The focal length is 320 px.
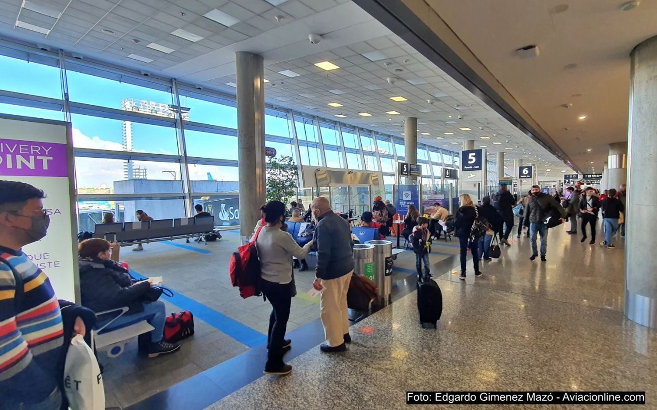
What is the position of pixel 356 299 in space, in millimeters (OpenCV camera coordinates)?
(298, 1011, 3477)

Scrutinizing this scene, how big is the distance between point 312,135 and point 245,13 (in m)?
11.4

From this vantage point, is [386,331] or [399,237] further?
[399,237]

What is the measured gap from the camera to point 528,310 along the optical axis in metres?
4.18

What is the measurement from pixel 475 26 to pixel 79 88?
12.0 meters

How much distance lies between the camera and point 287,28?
7.81 m

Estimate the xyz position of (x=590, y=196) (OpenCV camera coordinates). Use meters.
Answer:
(8.07, -0.25, 9.99)

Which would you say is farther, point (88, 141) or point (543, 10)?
point (88, 141)

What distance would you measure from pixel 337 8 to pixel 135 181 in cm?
912

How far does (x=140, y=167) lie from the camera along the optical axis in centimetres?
1171

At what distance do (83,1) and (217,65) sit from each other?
4217 millimetres

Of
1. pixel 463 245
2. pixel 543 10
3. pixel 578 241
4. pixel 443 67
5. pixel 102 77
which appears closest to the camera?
pixel 543 10

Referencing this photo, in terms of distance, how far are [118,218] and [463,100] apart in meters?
14.2

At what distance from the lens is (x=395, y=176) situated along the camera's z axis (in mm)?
23531

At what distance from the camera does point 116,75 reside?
37.2ft

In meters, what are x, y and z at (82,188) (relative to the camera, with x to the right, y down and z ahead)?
(-7.88, -0.53, 10.41)

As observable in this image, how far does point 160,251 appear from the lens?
9.36 metres

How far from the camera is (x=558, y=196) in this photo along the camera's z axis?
15.9 meters

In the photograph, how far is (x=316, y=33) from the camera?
8109 mm

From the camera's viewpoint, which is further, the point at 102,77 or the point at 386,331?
the point at 102,77

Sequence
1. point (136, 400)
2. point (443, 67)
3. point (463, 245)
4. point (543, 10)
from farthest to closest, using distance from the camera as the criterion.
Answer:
point (463, 245), point (443, 67), point (543, 10), point (136, 400)

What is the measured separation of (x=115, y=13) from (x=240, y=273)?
7.75m

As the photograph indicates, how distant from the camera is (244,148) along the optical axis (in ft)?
30.4
